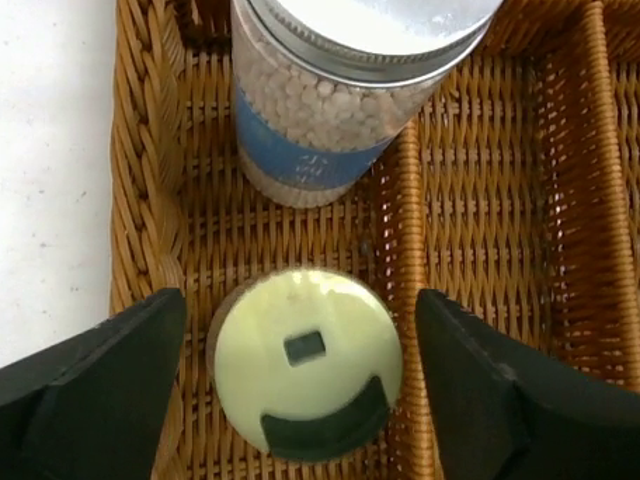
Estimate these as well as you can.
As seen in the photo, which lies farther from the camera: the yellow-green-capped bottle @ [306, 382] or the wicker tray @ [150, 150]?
wicker tray
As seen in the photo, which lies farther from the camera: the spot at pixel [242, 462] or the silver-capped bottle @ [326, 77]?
spot at pixel [242, 462]
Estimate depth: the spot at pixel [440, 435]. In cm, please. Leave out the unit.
13
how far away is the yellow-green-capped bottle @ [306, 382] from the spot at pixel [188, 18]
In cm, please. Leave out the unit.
17
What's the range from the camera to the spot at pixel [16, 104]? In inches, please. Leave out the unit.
10
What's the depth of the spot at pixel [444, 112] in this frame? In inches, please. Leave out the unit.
10
